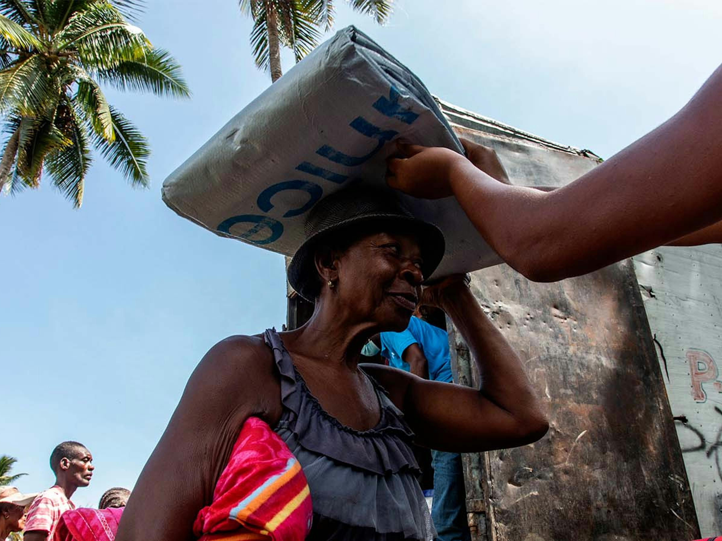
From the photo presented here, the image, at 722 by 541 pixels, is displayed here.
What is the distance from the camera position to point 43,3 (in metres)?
15.8

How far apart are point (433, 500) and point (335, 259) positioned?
7.86ft

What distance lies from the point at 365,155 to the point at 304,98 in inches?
10.9

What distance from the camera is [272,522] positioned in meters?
1.36

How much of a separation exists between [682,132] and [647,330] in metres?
3.72

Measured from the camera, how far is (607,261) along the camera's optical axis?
1129mm

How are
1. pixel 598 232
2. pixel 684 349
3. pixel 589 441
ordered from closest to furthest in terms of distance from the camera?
pixel 598 232 < pixel 589 441 < pixel 684 349

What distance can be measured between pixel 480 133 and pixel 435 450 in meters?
2.37

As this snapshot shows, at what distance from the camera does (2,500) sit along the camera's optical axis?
17.3ft

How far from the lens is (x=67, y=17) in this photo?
52.2ft

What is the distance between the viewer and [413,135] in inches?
72.0

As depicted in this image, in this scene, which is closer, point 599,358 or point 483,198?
point 483,198

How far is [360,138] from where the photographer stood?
1799mm

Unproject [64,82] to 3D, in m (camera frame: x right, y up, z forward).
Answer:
(-7.31, 4.64, 16.30)

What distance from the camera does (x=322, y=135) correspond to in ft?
5.78

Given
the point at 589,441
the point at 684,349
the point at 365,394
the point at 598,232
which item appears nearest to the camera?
the point at 598,232

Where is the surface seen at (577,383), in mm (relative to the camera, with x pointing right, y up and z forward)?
(1325, -693, 3866)

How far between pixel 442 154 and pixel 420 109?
17cm

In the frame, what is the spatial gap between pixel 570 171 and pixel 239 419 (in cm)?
411

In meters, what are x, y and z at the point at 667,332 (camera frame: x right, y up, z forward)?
(2.22, -0.45, 4.55)

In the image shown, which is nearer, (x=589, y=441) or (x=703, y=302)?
(x=589, y=441)

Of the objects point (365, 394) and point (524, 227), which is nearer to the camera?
point (524, 227)

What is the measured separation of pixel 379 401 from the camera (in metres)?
2.08
